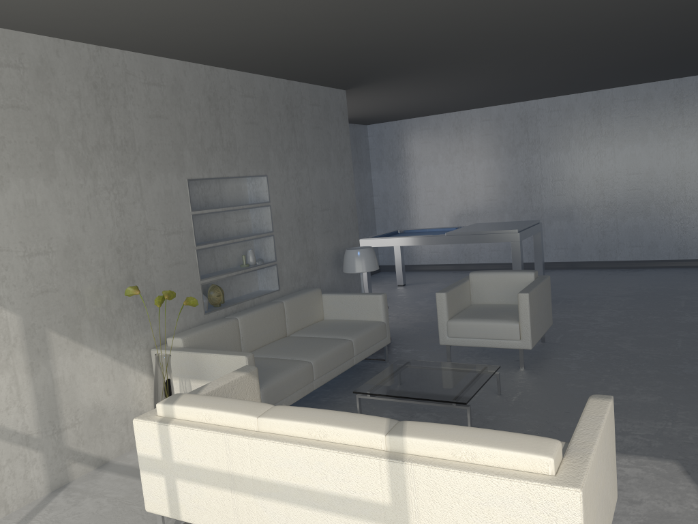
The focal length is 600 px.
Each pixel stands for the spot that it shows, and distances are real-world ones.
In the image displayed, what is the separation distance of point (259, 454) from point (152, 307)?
196 cm

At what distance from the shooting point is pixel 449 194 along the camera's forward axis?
9636 millimetres

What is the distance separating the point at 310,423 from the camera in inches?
89.4

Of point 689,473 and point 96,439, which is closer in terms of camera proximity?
point 689,473

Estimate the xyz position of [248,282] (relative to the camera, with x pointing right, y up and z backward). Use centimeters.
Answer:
(-86, -18, -518)

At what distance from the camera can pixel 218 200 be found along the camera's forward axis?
192 inches

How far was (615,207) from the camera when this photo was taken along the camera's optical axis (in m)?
8.48

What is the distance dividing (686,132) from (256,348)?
6564 millimetres

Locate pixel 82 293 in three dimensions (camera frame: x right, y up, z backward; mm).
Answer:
(-1558, -186, -3539)

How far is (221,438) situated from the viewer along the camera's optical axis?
2414mm

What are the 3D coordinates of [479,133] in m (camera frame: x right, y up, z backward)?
(2.00, 1.97, -9.26)

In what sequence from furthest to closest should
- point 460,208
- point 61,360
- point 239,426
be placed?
1. point 460,208
2. point 61,360
3. point 239,426

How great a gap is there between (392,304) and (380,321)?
2.52 m

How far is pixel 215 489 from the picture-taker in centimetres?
248

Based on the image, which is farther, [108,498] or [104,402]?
[104,402]

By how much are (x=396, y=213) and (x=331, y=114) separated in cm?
430

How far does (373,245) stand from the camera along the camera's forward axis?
25.4 ft

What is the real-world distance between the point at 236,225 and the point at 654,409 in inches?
132

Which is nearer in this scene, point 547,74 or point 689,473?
point 689,473

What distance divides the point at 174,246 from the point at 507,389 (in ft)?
8.28

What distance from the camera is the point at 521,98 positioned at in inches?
333

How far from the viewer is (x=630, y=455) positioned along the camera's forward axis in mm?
3137

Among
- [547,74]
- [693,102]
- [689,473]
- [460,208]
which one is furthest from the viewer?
[460,208]
